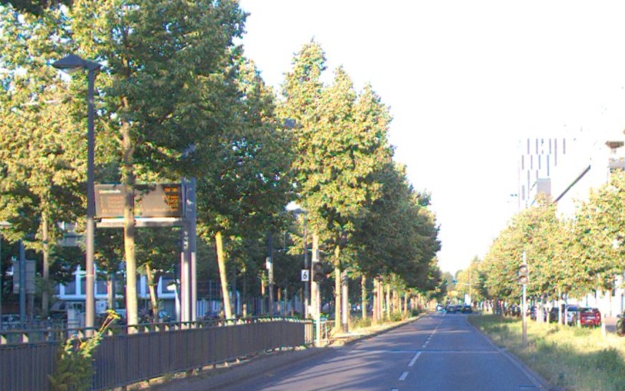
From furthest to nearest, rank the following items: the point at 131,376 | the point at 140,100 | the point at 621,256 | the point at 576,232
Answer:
the point at 576,232 → the point at 621,256 → the point at 140,100 → the point at 131,376

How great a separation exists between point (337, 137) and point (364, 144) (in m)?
1.03

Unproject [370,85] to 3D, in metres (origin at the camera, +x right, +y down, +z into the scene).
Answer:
(2.38, -4.26, 51.32)

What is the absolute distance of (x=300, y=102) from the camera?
50443 millimetres

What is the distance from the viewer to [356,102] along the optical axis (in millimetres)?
49652

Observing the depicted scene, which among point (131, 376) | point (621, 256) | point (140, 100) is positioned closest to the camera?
point (131, 376)

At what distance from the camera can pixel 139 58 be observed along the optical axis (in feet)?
73.0

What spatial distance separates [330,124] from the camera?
159ft

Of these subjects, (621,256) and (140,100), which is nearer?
(140,100)

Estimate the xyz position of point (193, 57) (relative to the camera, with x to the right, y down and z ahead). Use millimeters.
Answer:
(-1895, -2114, 20823)

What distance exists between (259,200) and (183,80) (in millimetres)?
10661

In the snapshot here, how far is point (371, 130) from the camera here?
49.1 m

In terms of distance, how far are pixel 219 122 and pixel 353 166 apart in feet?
93.4

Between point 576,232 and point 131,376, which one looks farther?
point 576,232

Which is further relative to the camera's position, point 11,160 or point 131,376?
point 11,160

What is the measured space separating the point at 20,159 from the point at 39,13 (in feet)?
131

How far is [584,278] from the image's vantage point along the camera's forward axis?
5004cm

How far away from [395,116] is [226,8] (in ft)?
97.3

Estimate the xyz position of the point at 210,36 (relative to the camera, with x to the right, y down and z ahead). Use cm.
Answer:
(-165, -247, 2110)

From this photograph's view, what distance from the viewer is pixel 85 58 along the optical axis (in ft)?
71.5

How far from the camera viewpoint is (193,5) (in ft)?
70.1

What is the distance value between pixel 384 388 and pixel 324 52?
29.1 m

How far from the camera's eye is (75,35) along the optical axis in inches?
888
